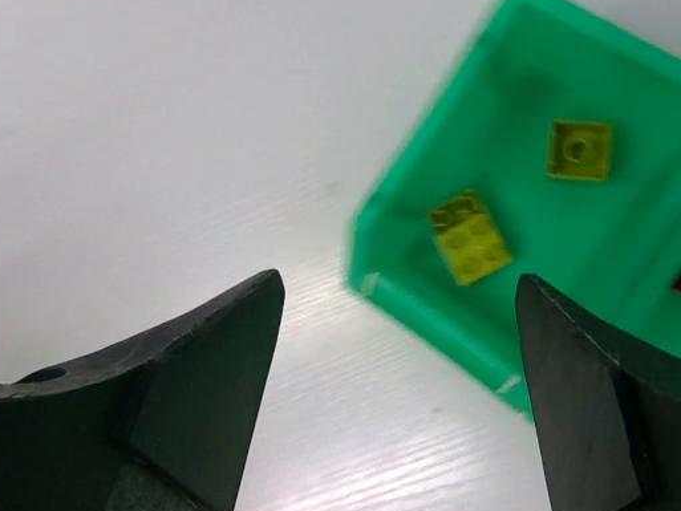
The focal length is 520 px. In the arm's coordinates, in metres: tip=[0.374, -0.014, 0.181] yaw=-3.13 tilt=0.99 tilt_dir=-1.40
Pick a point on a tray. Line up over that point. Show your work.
Tray: at (432, 317)
Going straight down, the gripper lands at: (471, 279)
Gap right in the image ≈ -0.017 m
Gap up in the image ≈ -0.020 m
Image right, in the arm's axes = (cos(yaw), sin(yaw)) = (cos(-3.13), sin(-3.13)) = (-1.000, -0.012)
Image up, in the arm's axes = (-sin(yaw), cos(yaw)) = (0.012, -1.000)
Move = gap right × image right + gap up × image up = -0.017 × (-1.000, -0.012) + (-0.020) × (0.012, -1.000) = (0.017, 0.020) m
New position = tip + move = (0.374, -0.014) + (0.017, 0.020) = (0.391, 0.006) m
Distance to move = √(0.017² + 0.020²) = 0.026 m
Already lined up (within 0.02 m)? 0.026 ≥ 0.02, so no
